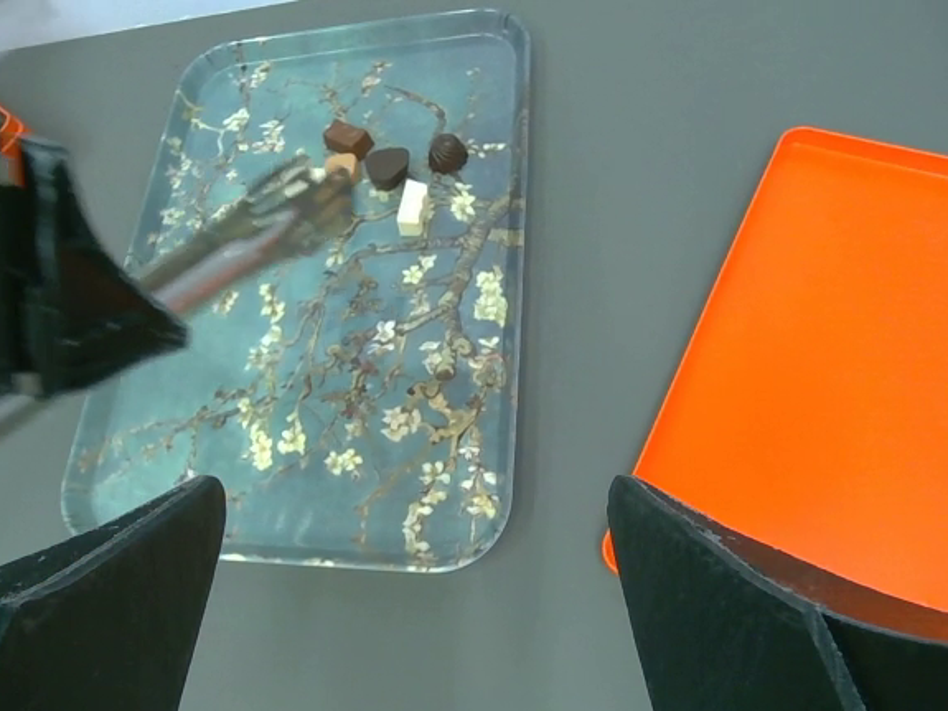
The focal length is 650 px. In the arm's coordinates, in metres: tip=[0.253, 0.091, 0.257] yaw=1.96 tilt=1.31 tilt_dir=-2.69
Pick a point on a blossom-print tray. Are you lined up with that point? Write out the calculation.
Blossom-print tray: pixel (343, 386)
Going straight down, the gripper lands at: (514, 612)
Gap right in the picture ≈ -0.106 m
Gap up in the picture ≈ 0.146 m
Picture right, in the arm's axes = (cos(yaw), sin(yaw)) = (cos(1.96), sin(1.96)) = (-0.379, 0.925)
Picture up, in the arm's axes = (-sin(yaw), cos(yaw)) = (-0.925, -0.379)
Move = gap right · picture right + gap up · picture up = -0.106 · (-0.379, 0.925) + 0.146 · (-0.925, -0.379) = (-0.095, -0.153) m
Target = tip + move = (0.253, 0.091) + (-0.095, -0.153) = (0.158, -0.062) m
Length of the move = √((-0.095)² + (-0.153)²) = 0.180 m
Lined up (within 0.02 m)? 0.180 ≥ 0.02, so no
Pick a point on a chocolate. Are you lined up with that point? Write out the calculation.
Chocolate: pixel (388, 164)
Going straight down, the gripper lands at: (514, 612)
Gap right in the picture ≈ -0.074 m
Gap up in the picture ≈ 0.313 m
Picture right, in the arm's axes = (cos(yaw), sin(yaw)) = (cos(1.96), sin(1.96)) = (-0.379, 0.925)
Picture up, in the arm's axes = (-sin(yaw), cos(yaw)) = (-0.925, -0.379)
Move = gap right · picture right + gap up · picture up = -0.074 · (-0.379, 0.925) + 0.313 · (-0.925, -0.379) = (-0.261, -0.187) m
Target = tip + move = (0.253, 0.091) + (-0.261, -0.187) = (-0.008, -0.096) m
Length of the move = √((-0.261)² + (-0.187)²) = 0.321 m
Lined up (within 0.02 m)? 0.321 ≥ 0.02, so no
